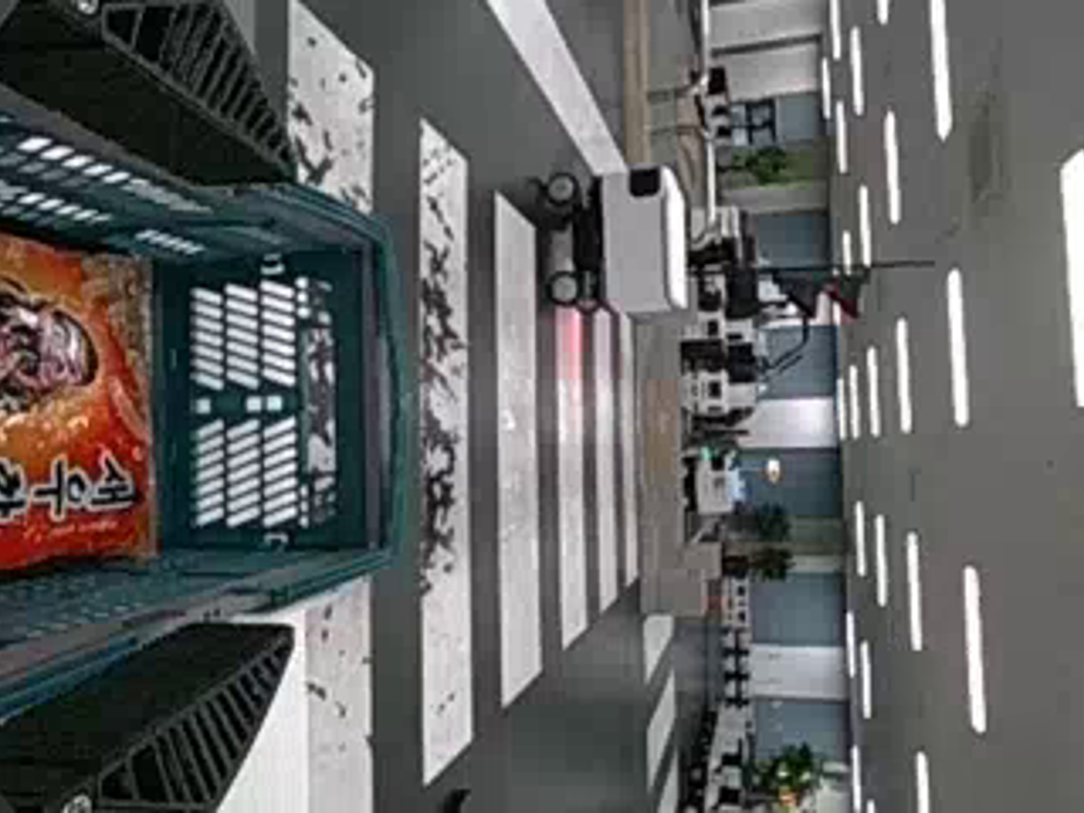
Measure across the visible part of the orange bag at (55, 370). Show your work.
True size ≈ 15.5 cm
Opposite edges: (55, 245), (55, 560)
Size in the image = 560 − 245 = 315 px
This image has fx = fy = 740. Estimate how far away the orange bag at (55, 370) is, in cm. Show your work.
Depth = focal length × true size / size in the image = 740 × 15.5 / 315 = 36.4 cm
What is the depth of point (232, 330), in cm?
47.0
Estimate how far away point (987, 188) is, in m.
5.076
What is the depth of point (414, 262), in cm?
247.1
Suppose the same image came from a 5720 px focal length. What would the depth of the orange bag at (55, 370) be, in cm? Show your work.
Depth = focal length × true size / size in the image = 5720 × 15.5 / 315 = 281.5 cm
